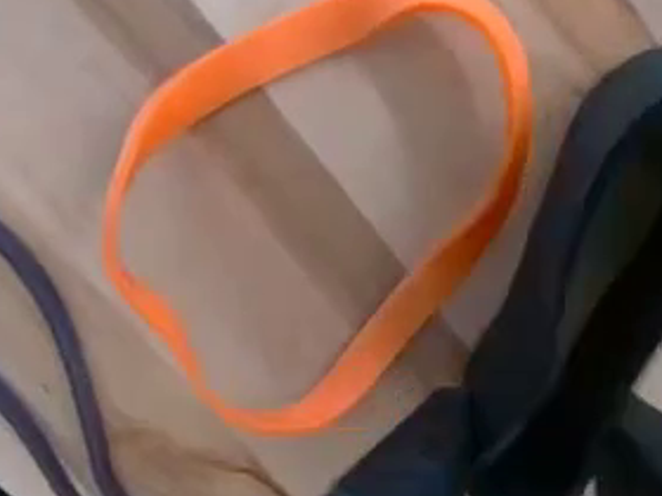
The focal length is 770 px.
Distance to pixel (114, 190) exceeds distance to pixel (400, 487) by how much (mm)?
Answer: 42 mm
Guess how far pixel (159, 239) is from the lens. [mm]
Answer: 115 mm
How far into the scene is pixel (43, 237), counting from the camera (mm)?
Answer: 122 mm
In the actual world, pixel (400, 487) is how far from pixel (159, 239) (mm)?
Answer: 59 mm
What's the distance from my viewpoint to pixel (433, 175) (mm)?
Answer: 98 mm
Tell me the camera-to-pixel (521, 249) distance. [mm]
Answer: 98 mm
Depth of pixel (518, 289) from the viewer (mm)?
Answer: 96 mm
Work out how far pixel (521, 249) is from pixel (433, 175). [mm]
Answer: 15 mm
